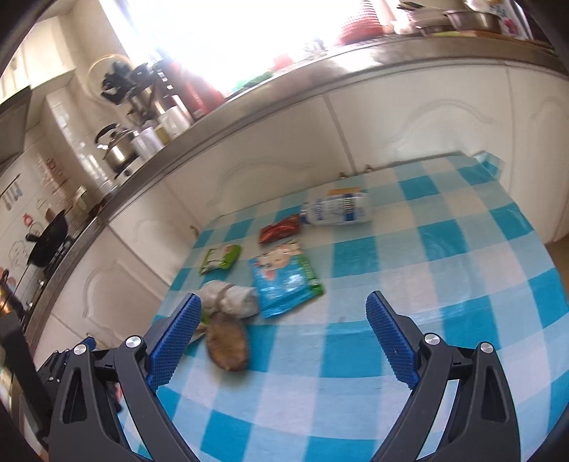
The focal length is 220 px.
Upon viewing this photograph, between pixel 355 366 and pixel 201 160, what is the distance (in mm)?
438

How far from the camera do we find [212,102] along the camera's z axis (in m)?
0.66

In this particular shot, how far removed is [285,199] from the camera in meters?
0.43

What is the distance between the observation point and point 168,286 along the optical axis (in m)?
0.84

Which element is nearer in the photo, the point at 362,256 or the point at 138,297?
the point at 362,256

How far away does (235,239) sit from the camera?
403 millimetres

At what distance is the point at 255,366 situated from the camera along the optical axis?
0.20 meters

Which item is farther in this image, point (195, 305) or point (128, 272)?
point (128, 272)

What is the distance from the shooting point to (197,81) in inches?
23.45

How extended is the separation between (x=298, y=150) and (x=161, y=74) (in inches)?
26.78

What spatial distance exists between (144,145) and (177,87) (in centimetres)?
29.4

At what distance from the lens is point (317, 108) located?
0.32 meters

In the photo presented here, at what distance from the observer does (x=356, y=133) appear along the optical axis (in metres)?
0.34

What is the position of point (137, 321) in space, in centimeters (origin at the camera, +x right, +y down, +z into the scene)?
(-57.3, 33.3, 65.5)

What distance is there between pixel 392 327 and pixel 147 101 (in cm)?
97.0

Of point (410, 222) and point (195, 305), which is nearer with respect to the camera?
point (195, 305)

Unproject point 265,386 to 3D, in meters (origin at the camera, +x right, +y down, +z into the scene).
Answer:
(-0.020, 0.147, 0.176)
